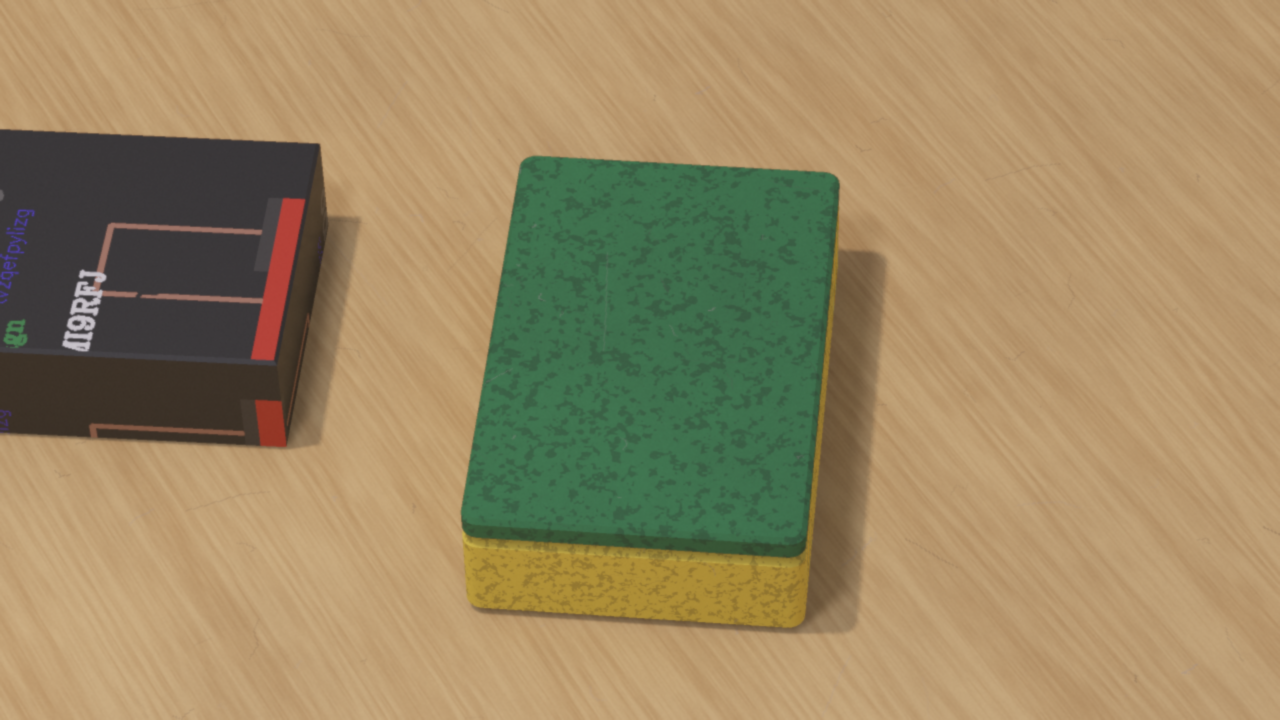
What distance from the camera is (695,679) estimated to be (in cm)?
86.0

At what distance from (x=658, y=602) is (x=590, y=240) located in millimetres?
87

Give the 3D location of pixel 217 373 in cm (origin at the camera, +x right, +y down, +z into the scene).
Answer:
(-8.9, 0.3, 88.9)

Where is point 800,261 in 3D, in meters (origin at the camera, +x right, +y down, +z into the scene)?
(0.034, -0.021, 0.901)

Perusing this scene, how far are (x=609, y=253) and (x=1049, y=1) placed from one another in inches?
6.08

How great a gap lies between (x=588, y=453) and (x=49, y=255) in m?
0.132

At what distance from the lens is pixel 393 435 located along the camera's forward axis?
90.8 cm

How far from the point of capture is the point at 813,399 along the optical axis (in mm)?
873

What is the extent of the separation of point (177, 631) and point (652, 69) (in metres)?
0.195

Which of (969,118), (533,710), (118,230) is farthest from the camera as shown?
(969,118)

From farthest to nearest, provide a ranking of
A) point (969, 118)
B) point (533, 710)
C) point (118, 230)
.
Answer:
1. point (969, 118)
2. point (118, 230)
3. point (533, 710)

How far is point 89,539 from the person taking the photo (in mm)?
889

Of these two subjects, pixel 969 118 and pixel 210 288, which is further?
pixel 969 118

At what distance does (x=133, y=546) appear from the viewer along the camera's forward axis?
887 millimetres

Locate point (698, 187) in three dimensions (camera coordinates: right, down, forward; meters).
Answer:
(0.013, -0.037, 0.917)

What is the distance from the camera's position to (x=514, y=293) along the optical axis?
89.6 cm

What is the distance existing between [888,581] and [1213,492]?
0.074m

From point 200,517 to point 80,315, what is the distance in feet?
0.164

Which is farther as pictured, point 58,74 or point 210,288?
point 58,74

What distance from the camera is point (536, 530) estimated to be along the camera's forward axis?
85.2cm

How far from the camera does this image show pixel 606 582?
0.862 metres

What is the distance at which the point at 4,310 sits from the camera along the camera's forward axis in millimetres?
897
